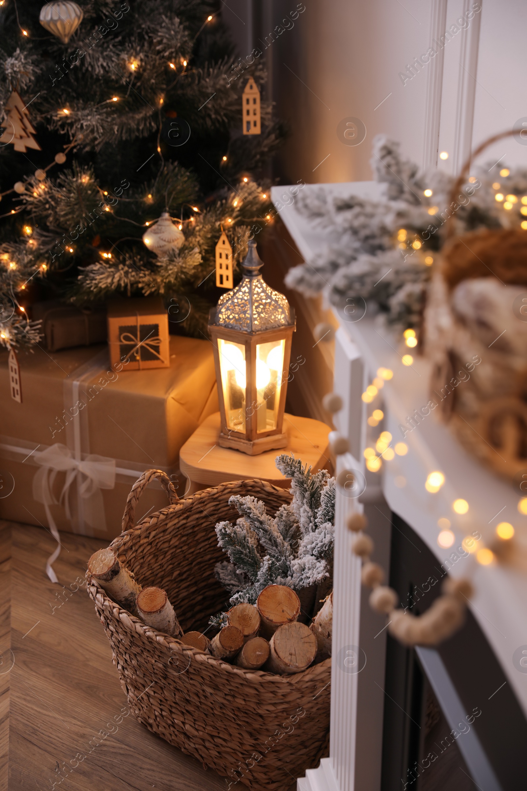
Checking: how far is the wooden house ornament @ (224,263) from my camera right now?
Around 1.89m
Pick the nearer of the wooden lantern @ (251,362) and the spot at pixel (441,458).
The spot at pixel (441,458)
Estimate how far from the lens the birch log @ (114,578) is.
Around 1.61m
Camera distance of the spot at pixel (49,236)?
Around 1.97m
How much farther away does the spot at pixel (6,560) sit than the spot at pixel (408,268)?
Around 1.13m
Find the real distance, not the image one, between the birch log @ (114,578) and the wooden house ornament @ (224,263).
Around 0.65m
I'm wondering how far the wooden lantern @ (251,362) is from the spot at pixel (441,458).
Around 0.95m
